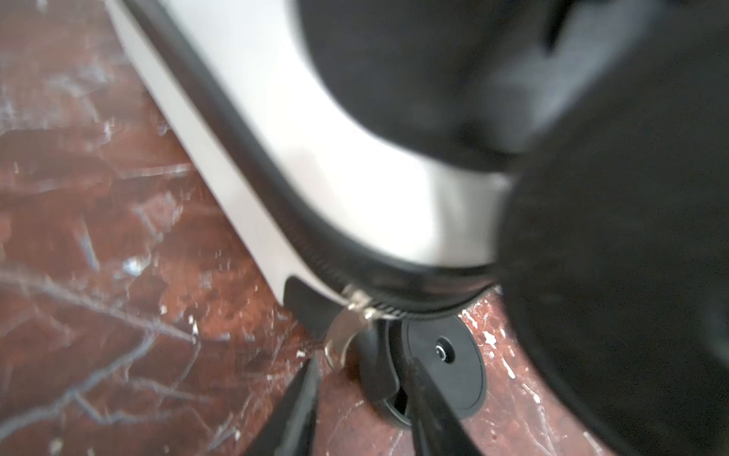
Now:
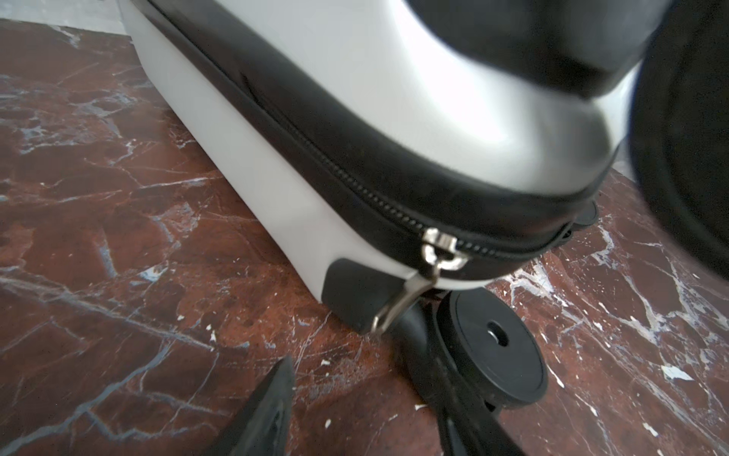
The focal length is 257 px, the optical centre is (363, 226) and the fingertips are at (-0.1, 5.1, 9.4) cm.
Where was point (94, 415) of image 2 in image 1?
[83, 401]
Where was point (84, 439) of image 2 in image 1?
[75, 422]
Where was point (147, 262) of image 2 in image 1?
[130, 255]
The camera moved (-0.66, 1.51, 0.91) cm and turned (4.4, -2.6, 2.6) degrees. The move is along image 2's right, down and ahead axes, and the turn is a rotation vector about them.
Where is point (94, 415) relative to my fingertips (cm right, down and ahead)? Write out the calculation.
Match in image 1: (83, 401)
Lens distortion: small
Without the rotation = (83, 401) rotated by (-4.4, 2.6, -2.6) degrees = (101, 435)
Parallax in y = 435 - 415 = 20 px
Pixels from centre = 435 - 226 = 209 px
Depth = (focal length * move down - pixels from centre * move ahead) / parallax = (257 * 1.51 - 209 * 0.91) / 20 = (388.07 - 190.19) / 20 = 197.88 / 20 = 9.9 cm
Right of the camera ≈ -10.4 cm
Down from the camera ≈ 6.8 cm
Offset = (right, down, depth) - fingertips = (-10.4, 6.8, 9.9) - (-0.1, 5.1, 9.4) = (-10.3, 1.7, 0.5) cm
Between the fingers? no
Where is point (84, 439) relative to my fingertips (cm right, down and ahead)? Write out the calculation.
Match in image 1: (75, 422)
Lens distortion: small
Without the rotation = (75, 422) rotated by (-4.4, 2.6, -2.6) degrees = (92, 458)
Parallax in y = 458 - 439 = 19 px
Pixels from centre = 458 - 226 = 232 px
Depth = (focal length * move down - pixels from centre * move ahead) / parallax = (257 * 1.51 - 232 * 0.91) / 19 = (388.07 - 211.12) / 19 = 176.95 / 19 = 9.3 cm
Right of the camera ≈ -10.2 cm
Down from the camera ≈ 7.2 cm
Offset = (right, down, depth) - fingertips = (-10.2, 7.2, 9.3) - (-0.1, 5.1, 9.4) = (-10.1, 2.1, -0.1) cm
Between the fingers? no
